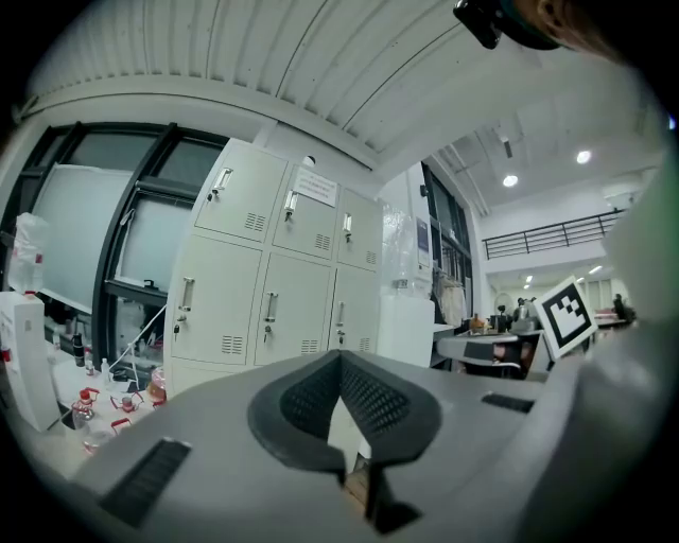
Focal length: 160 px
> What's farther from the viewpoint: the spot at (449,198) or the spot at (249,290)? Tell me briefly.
The spot at (449,198) is further away.
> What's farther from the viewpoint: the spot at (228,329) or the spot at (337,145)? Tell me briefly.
The spot at (337,145) is further away.
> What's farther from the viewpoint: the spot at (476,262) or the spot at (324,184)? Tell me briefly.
The spot at (476,262) is further away.
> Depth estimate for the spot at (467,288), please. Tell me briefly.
It's 372 cm away.
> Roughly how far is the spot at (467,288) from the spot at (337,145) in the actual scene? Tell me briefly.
About 463 cm.
